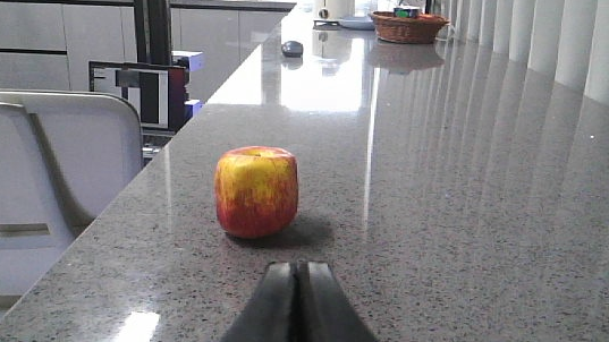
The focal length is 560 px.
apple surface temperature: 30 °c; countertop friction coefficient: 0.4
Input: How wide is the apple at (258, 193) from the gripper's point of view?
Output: Approx. 0.06 meters
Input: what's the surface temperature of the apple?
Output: 30 °c
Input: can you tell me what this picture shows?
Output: a red and yellow apple sits on a shiny speckled grey countertop, with a wicker basket and a few other things farther back.
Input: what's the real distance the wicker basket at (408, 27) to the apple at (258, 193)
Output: Approx. 1.37 meters
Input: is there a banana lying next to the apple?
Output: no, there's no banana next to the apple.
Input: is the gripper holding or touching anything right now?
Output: no, nothing
